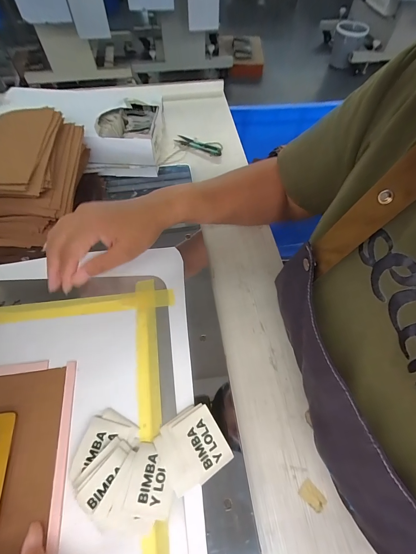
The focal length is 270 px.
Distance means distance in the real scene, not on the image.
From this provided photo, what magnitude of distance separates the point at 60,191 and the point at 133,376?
0.277 m

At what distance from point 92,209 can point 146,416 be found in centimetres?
23.1

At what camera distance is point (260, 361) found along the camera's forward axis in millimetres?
340

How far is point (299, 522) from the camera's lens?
259 mm

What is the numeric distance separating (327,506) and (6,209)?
50.3 centimetres

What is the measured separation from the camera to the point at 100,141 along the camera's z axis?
473 mm

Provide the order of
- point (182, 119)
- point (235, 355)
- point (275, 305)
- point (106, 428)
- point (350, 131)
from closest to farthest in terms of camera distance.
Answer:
point (350, 131) < point (106, 428) < point (235, 355) < point (275, 305) < point (182, 119)

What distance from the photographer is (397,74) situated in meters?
0.217

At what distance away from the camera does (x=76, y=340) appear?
32.8cm

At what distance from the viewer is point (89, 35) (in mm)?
1934

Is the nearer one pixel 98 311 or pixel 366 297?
pixel 366 297

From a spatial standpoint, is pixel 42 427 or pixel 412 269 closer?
pixel 412 269

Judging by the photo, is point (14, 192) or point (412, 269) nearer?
point (412, 269)

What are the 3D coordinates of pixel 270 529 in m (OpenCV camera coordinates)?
(0.059, 0.238, 0.257)

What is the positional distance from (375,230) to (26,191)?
1.305ft

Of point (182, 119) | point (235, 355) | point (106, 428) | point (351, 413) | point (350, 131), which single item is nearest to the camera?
point (351, 413)

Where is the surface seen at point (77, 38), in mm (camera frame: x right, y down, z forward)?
(-926, -1698, 1940)

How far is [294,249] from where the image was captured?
712 millimetres

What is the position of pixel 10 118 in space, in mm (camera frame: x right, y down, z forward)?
(-333, -267, 460)

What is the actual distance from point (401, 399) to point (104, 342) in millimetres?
297

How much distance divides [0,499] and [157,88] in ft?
2.490

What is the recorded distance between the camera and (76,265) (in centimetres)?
29.1

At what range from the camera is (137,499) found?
24.5cm
